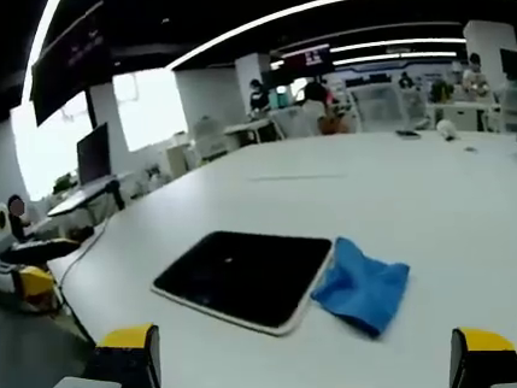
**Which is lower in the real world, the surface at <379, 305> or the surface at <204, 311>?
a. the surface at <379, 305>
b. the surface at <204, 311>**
b

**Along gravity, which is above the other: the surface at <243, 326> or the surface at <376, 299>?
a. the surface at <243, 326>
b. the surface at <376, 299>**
b

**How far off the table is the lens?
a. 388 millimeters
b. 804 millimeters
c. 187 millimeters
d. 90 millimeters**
c

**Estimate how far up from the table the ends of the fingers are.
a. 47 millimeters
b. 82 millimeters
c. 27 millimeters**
b

